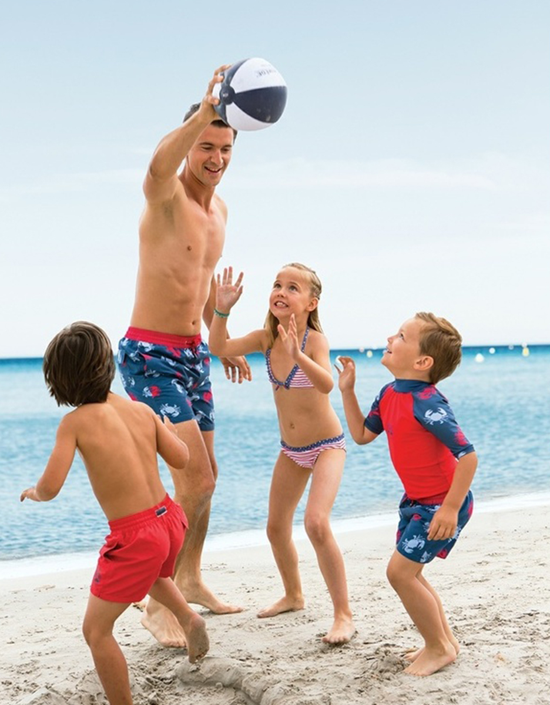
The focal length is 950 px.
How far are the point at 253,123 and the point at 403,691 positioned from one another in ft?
8.76

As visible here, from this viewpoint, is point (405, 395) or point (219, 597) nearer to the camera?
point (405, 395)

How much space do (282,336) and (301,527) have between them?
5241mm

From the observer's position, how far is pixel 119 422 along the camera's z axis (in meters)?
3.71

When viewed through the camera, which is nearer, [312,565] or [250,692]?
[250,692]

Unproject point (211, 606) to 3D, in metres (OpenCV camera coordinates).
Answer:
(-0.34, 1.38, 5.16)

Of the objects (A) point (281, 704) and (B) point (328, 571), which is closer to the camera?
(A) point (281, 704)

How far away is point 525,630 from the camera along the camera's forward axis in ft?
14.7

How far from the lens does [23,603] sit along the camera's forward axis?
6156 millimetres

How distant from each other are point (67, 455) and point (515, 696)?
6.50 ft

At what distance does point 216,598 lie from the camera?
5.24 metres

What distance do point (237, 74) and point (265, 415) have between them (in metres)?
24.8

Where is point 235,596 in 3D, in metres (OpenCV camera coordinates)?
(-0.25, 1.54, 5.98)

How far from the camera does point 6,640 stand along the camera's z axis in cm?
518

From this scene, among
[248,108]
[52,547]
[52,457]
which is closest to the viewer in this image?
[52,457]

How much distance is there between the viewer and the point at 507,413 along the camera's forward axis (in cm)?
2734

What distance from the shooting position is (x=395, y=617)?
500 centimetres

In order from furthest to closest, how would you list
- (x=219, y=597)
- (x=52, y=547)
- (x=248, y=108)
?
(x=52, y=547), (x=219, y=597), (x=248, y=108)

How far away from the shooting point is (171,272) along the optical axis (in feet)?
16.0

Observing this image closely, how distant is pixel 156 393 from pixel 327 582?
4.18 ft

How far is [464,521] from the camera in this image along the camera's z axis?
3.99m

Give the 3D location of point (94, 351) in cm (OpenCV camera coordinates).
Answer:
(-69, 0, 364)

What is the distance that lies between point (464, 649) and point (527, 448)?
45.8ft
